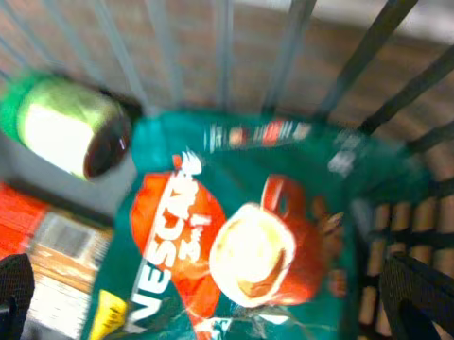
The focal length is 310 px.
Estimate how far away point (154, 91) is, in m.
0.25
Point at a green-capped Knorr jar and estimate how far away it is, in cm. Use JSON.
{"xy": [57, 116], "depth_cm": 23.8}
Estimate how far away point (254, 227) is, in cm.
17.6
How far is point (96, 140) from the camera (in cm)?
24.4
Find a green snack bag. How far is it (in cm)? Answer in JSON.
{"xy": [229, 265], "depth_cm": 17.9}
